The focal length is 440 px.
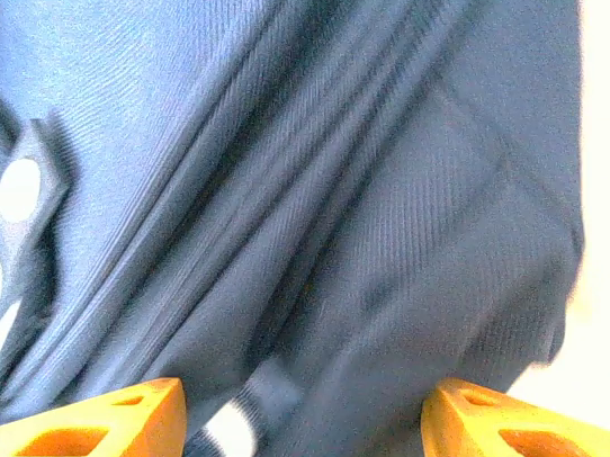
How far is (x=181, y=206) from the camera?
89 millimetres

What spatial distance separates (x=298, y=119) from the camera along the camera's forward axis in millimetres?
85

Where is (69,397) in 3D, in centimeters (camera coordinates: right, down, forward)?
(-5.5, 4.0, 10.2)

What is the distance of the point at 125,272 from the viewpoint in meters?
0.093

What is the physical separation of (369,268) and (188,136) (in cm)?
4.4

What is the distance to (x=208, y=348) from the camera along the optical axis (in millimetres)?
91

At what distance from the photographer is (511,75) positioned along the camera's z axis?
0.087 meters

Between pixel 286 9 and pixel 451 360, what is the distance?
0.245 ft

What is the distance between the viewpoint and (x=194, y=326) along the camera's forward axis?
9.2 cm

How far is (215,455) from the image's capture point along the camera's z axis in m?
0.099

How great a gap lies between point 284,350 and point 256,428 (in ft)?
0.059

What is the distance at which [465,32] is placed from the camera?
0.084m

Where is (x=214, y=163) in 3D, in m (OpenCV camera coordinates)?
(-0.018, -0.013, 0.088)

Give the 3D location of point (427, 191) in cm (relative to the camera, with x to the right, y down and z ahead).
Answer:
(2.3, -0.7, 8.4)

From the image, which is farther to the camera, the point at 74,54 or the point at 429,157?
the point at 74,54

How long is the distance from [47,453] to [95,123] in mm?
70

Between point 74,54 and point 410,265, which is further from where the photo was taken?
point 74,54

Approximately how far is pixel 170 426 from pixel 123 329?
0.080 feet

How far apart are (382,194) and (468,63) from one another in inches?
1.18

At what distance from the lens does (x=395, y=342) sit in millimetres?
88
